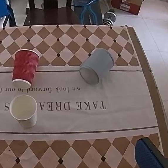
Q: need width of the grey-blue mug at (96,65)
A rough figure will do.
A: Somewhere near 83 mm.
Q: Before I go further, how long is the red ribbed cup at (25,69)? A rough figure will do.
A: 127 mm.
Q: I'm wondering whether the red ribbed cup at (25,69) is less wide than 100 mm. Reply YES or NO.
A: YES.
